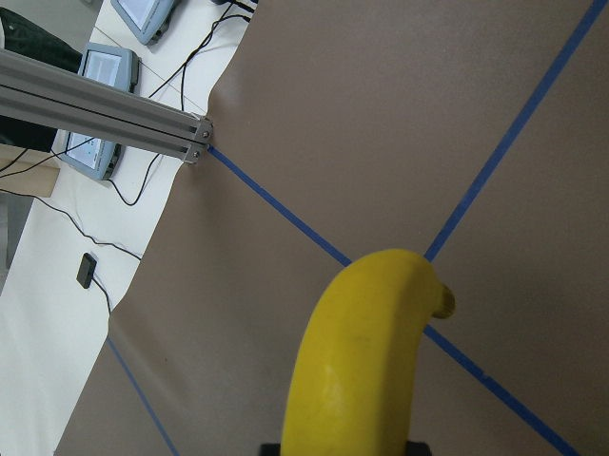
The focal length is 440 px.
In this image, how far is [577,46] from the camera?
36.8 cm

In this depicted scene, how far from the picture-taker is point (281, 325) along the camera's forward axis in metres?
0.54

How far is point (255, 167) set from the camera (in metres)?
0.58

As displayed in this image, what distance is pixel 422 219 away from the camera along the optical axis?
0.44 meters

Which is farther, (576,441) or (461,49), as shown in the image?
(461,49)

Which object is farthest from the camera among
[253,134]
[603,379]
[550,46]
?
[253,134]

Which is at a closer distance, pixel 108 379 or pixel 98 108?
pixel 98 108

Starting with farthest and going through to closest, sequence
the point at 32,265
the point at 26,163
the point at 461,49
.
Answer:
the point at 32,265 → the point at 26,163 → the point at 461,49

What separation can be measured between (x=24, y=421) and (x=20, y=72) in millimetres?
1138

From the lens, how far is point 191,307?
642 millimetres

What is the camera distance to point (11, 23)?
1283 mm

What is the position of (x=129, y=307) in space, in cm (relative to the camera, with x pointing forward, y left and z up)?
(73.8, 29.4, -13.6)

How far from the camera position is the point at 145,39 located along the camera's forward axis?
920 millimetres

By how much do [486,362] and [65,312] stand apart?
1049 millimetres

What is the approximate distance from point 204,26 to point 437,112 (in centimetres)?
59.1

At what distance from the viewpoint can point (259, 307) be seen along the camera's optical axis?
56.2cm

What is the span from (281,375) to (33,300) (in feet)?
3.29

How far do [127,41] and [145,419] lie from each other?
2.678 feet

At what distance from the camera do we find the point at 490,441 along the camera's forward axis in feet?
1.27

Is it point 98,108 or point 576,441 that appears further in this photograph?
point 98,108

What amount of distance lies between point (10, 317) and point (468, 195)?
140.2 cm

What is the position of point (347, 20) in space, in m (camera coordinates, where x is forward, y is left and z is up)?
(0.511, -0.050, 0.241)

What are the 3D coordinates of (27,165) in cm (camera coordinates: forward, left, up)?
(112.6, 71.4, 15.6)
